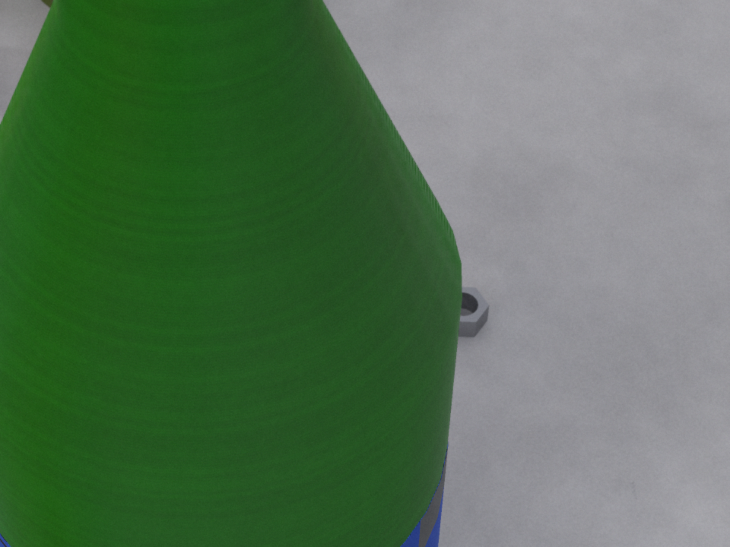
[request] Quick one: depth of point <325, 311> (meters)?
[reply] 0.233
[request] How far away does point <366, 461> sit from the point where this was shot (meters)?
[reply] 0.248
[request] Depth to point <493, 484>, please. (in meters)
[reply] 0.466
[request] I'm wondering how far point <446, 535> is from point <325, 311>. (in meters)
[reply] 0.232
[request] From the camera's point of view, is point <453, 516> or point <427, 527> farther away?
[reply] point <453, 516>
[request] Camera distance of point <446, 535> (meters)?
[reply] 0.455
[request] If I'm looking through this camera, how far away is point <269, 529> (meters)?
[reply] 0.247
